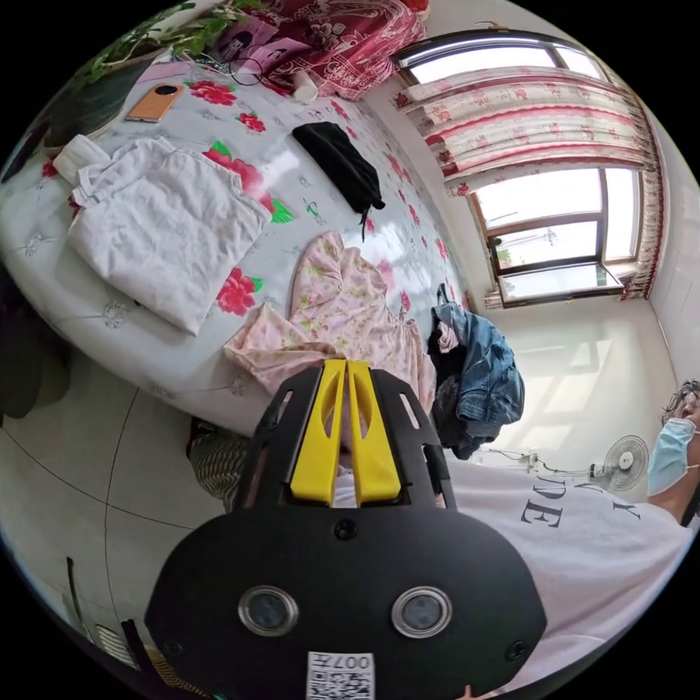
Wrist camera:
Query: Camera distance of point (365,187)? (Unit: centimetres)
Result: roughly 60 centimetres
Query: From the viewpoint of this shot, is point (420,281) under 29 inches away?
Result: nope
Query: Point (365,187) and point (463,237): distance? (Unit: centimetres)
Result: roughly 182 centimetres
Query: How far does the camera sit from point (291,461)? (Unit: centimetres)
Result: roughly 7 centimetres
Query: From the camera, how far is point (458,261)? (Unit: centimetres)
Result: roughly 216 centimetres
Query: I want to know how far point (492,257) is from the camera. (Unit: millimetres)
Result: roughly 2161 millimetres
